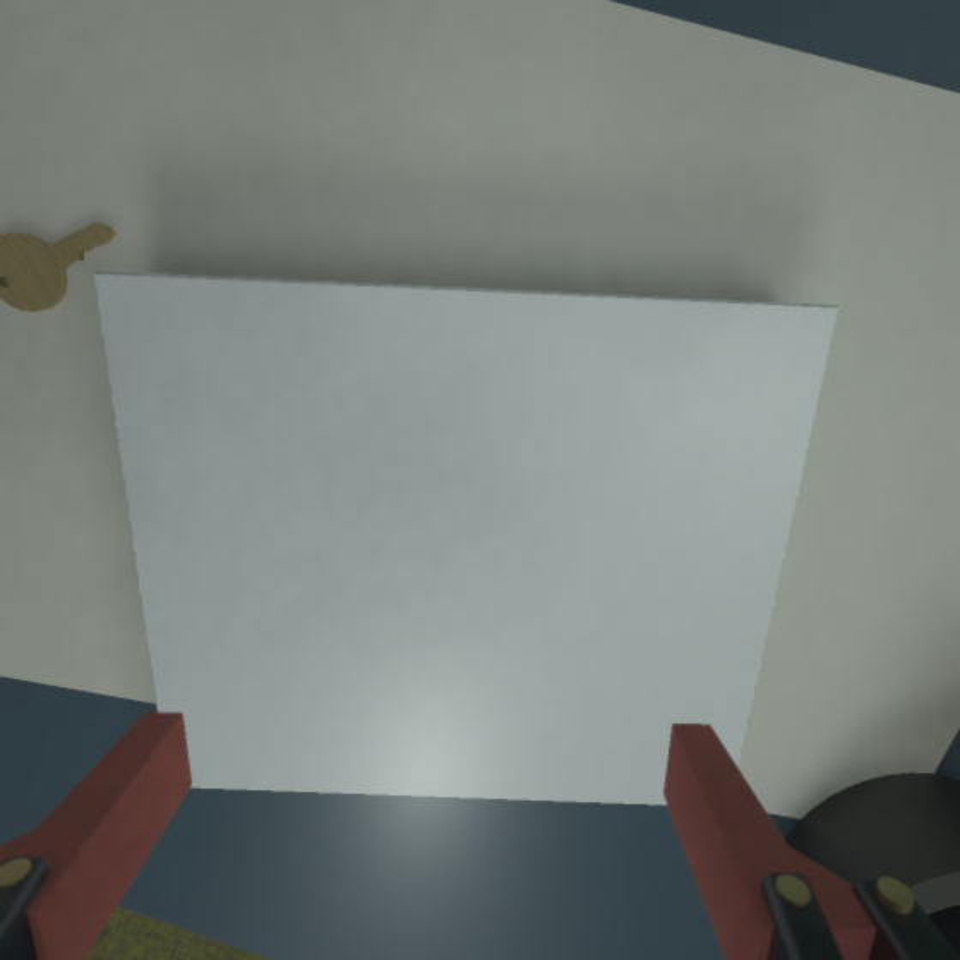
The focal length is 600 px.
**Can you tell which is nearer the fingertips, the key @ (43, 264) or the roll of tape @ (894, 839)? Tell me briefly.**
Nearer: the key

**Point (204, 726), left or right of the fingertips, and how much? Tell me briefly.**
It comes to 9cm to the left.

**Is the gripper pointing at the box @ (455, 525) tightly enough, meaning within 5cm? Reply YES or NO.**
YES.

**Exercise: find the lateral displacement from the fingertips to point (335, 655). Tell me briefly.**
Approximately 4cm to the left.

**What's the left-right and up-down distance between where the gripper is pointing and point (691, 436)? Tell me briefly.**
Go 8cm to the right and 5cm up.

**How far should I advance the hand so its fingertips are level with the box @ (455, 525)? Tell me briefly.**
8cm from the fingertips.

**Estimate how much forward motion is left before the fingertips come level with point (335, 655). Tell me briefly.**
Roughly 8cm.

